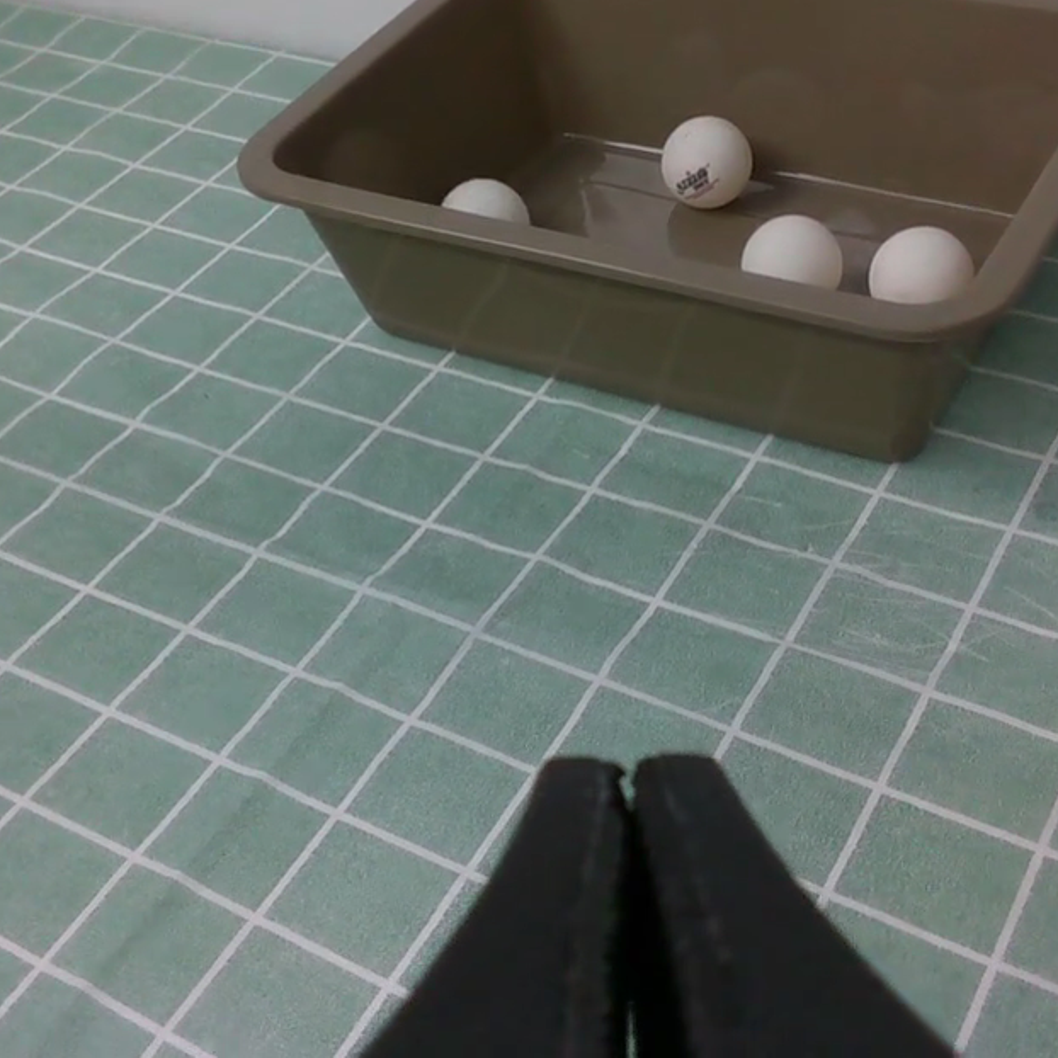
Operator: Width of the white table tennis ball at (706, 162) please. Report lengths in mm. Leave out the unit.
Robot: 40
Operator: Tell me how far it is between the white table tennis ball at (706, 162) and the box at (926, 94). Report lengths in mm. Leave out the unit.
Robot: 98
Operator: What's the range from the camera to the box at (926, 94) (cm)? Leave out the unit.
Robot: 66.5
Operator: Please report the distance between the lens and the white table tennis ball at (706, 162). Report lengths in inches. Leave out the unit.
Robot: 26.9
